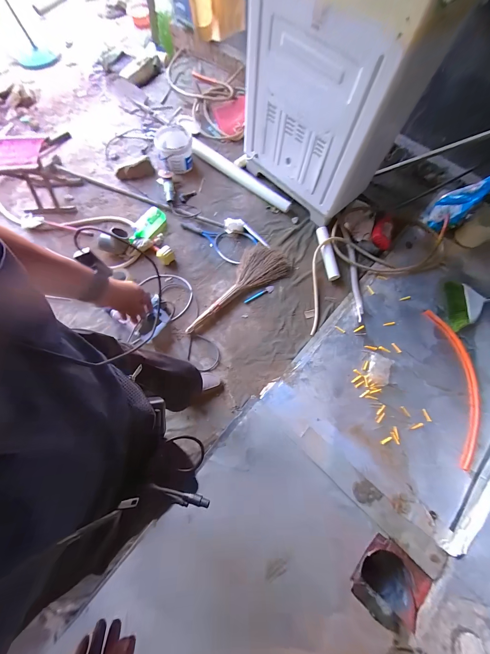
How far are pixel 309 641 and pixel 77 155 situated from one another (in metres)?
3.000

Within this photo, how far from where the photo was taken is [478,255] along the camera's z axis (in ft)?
4.370

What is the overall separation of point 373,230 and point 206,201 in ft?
3.435

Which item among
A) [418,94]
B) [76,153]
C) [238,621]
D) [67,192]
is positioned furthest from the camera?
[76,153]

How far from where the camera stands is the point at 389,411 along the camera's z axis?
1.118 m

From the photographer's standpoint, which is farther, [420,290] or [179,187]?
[179,187]

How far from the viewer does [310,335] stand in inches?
48.91

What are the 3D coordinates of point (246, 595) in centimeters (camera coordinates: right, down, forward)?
(0.5, 123.5, 106.7)

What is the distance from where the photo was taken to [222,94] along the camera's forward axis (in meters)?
1.880

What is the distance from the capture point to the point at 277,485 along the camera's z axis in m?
1.008

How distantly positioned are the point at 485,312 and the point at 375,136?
3.405 feet

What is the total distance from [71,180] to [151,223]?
2.422 feet

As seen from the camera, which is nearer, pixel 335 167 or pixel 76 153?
pixel 335 167

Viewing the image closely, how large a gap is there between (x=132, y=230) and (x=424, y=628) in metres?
2.179

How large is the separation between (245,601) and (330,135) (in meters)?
2.108

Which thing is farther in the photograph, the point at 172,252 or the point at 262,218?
the point at 262,218

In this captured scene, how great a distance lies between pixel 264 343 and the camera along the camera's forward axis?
4.043 ft

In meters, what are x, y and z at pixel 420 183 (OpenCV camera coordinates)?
(1.095, -0.892, 1.443)

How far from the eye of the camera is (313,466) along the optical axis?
1.010 metres

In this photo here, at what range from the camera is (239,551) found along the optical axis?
119.5 centimetres

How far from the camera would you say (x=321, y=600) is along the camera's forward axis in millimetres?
998

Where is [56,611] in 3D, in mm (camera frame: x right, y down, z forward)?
(-718, 1085, 883)

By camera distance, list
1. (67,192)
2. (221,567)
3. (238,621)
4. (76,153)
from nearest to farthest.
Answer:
(238,621), (221,567), (67,192), (76,153)
